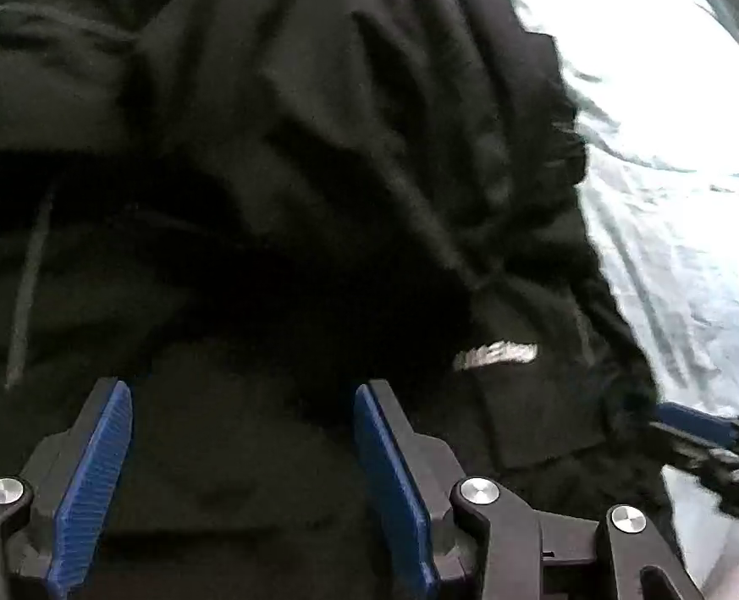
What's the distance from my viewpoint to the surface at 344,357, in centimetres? Roughly 26.6 cm
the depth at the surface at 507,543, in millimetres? Roughly 75 mm
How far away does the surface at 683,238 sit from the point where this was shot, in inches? Roughly 24.3 in
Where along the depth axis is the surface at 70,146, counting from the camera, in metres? Roughly 0.187 m
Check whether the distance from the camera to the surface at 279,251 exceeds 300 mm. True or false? False
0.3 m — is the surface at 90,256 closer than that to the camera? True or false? True
